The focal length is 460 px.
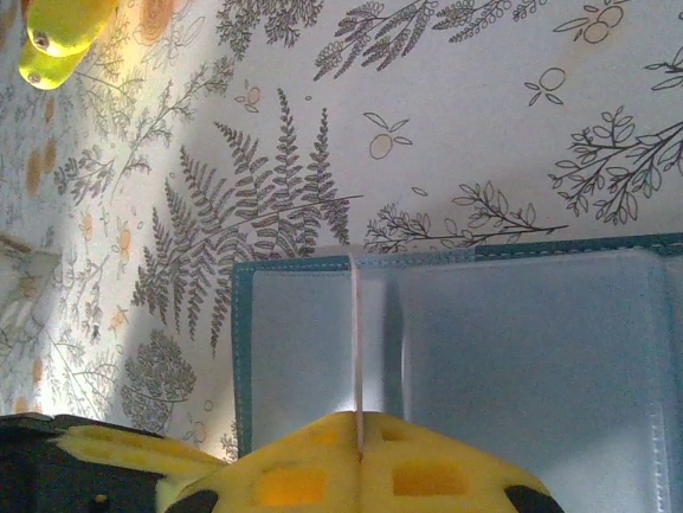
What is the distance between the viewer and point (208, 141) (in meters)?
0.211

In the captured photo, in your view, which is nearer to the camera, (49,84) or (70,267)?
(49,84)

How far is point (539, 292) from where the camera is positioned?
0.103 m

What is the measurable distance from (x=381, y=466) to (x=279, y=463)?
0.016 meters

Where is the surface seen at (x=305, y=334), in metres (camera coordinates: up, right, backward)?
(-0.026, -0.012, -0.152)

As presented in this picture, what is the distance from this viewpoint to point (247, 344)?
0.570ft

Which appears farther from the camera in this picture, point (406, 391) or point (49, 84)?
point (49, 84)

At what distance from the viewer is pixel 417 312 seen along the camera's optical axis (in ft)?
0.412

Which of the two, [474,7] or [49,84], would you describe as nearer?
[474,7]

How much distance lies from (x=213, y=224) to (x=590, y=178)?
15.1cm

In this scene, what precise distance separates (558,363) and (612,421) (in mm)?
15

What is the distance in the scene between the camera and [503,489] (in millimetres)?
62

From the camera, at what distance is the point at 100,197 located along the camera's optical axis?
291 mm

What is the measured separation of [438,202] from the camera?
0.129 metres

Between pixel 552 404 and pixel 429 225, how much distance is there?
0.056 meters

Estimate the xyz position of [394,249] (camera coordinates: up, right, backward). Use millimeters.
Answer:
(2, 16, -138)

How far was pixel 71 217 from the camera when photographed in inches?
12.71
